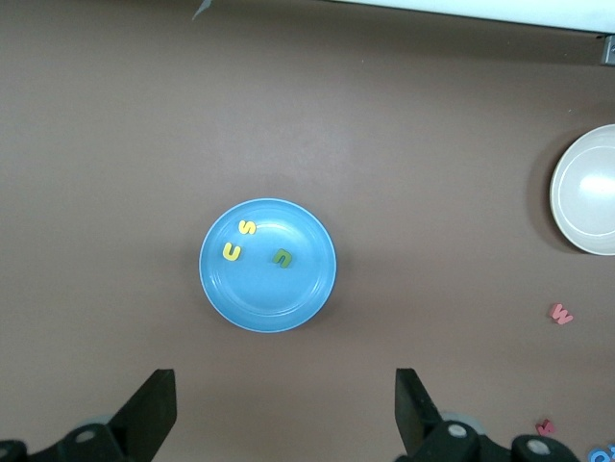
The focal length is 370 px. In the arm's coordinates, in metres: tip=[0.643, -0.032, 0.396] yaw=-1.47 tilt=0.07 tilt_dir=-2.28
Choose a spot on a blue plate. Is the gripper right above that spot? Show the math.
Blue plate: at (267, 264)
Spot straight below the gripper: (291, 241)
Offset right in the picture ≈ -0.037 m
Offset up in the picture ≈ -0.033 m
Picture right, in the arm's axes = (cos(yaw), sin(yaw)) = (cos(-1.47), sin(-1.47)) = (0.101, -0.995)
Picture up, in the arm's axes = (-sin(yaw), cos(yaw)) = (0.995, 0.101)
Move = offset right × picture right + offset up × picture up = -0.037 × (0.101, -0.995) + (-0.033) × (0.995, 0.101) = (-0.037, 0.033) m
Goal = tip + move = (0.643, -0.032) + (-0.037, 0.033) = (0.606, 0.001) m
Length of the move = √((-0.037)² + 0.033²) = 0.050 m
Lined up (within 0.02 m)? 0.050 ≥ 0.02, so no
